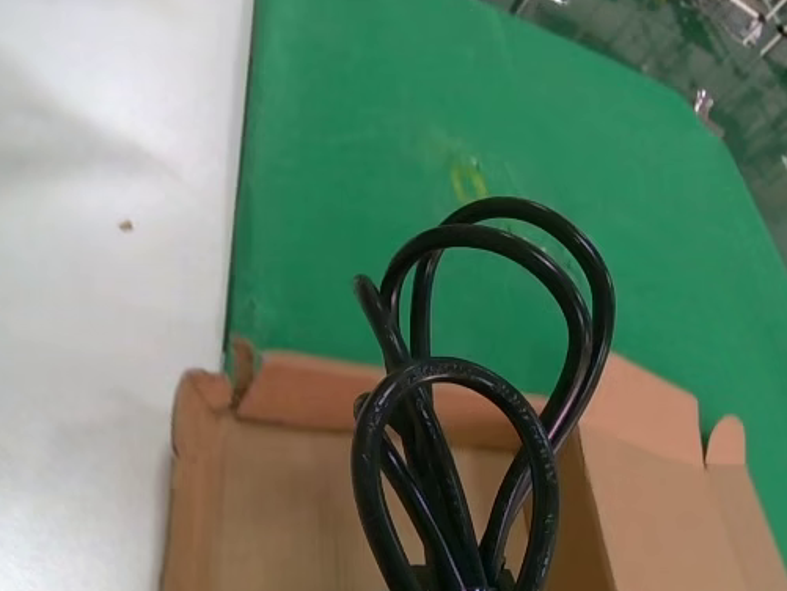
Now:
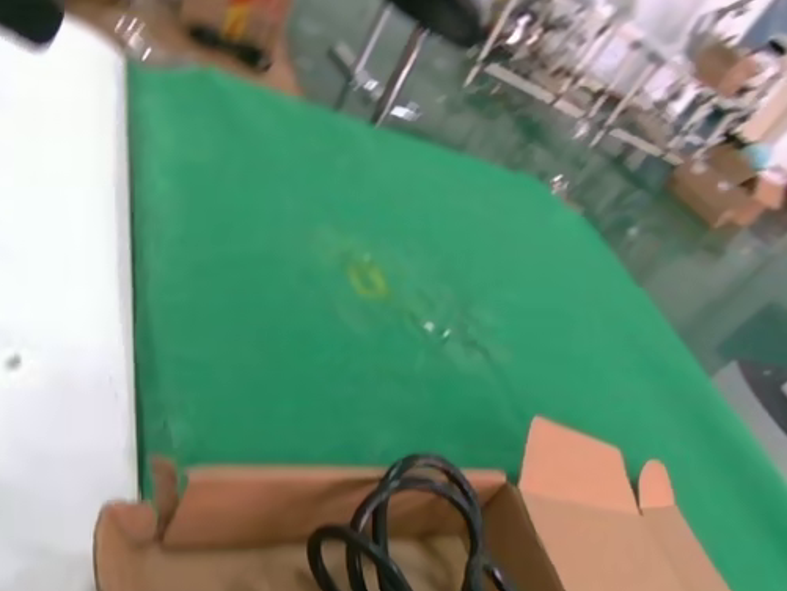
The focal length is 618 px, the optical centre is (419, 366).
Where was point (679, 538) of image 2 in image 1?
[740, 498]
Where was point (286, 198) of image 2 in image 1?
[402, 87]
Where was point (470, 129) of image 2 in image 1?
[623, 21]
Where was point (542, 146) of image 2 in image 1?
[703, 49]
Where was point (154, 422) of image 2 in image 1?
[242, 300]
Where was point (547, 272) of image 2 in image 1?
[666, 199]
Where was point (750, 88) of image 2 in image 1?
out of view
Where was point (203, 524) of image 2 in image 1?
[272, 402]
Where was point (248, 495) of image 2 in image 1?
[315, 385]
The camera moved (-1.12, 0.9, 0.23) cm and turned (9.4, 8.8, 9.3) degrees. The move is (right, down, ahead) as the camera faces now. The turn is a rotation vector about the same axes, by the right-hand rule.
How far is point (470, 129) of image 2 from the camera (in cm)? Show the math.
In image 1: (623, 21)
Lens distortion: small
Without the rotation = (623, 21) rotated by (-9.4, -8.8, -9.3) degrees = (467, 134)
Disparity in y = 134 − 129 = 5 px, too small to triangulate
Estimated depth ≈ 347.8 cm
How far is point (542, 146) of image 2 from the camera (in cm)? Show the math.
In image 1: (703, 49)
Lens distortion: small
Without the rotation = (703, 49) rotated by (-9.4, -8.8, -9.3) degrees = (540, 151)
Disparity in y = 151 − 146 = 5 px, too small to triangulate
Estimated depth ≈ 387.2 cm
